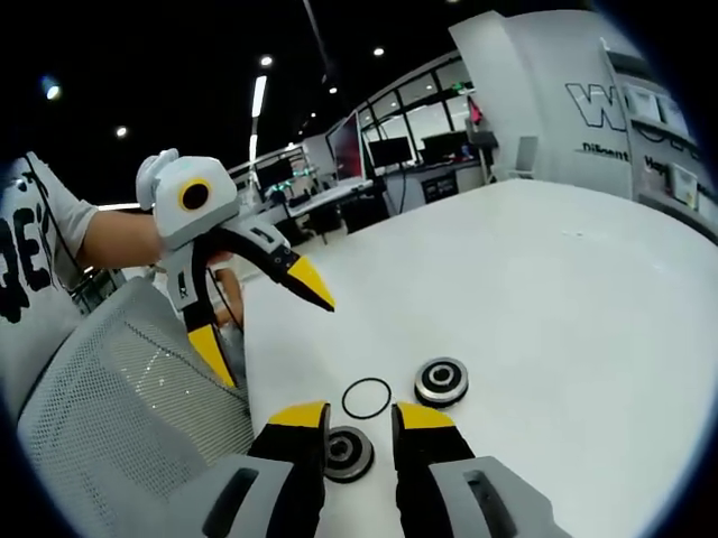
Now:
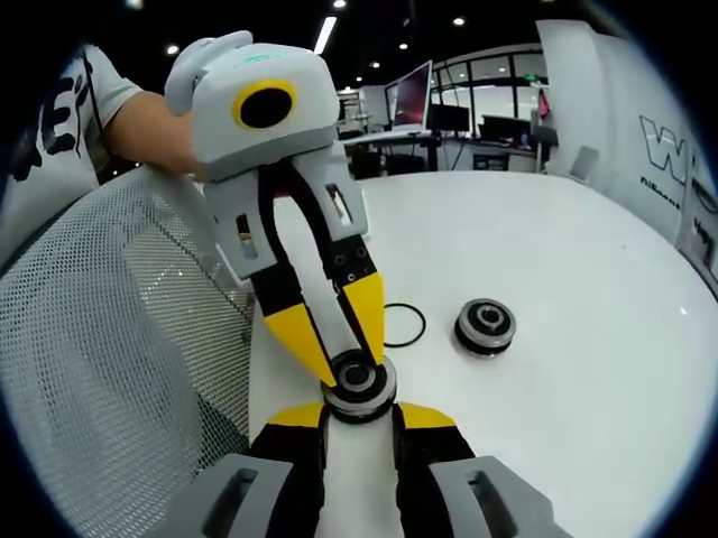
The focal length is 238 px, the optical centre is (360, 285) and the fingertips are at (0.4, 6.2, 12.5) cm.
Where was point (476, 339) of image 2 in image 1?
[433, 398]
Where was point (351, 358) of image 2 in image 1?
[330, 437]
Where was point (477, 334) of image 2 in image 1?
[433, 394]
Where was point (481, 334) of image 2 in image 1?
[437, 393]
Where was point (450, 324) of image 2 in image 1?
[410, 388]
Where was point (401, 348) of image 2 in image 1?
[371, 418]
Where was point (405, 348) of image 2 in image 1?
[375, 417]
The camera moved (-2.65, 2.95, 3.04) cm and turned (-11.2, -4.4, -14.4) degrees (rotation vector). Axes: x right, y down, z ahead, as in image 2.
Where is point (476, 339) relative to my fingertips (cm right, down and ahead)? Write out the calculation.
Same point in image 1: (433, 398)
Lens distortion: too large to triangulate
Estimated depth ≈ 13.2 cm
Right of the camera ≈ 7.1 cm
Down from the camera ≈ 3.3 cm
Offset = (right, down, depth) - fingertips = (7.1, 3.3, 13.2) - (0.4, 6.2, 12.5) = (6.7, -2.9, 0.7) cm
Between the fingers? no
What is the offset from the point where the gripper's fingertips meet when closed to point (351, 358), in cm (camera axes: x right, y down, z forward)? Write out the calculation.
Same point in image 1: (330, 437)
Lens distortion: too large to triangulate
Estimated depth ≈ 13.2 cm
Right of the camera = (x - centre x) * depth / focal length = (351 - 360) * 13.2 / 238 = -0.5 cm
Down from the camera = (y - centre y) * depth / focal length = (358 - 285) * 13.2 / 238 = 4.0 cm
Offset = (right, down, depth) - fingertips = (-0.5, 4.0, 13.2) - (0.4, 6.2, 12.5) = (-0.9, -2.2, 0.7) cm
Between the fingers? no
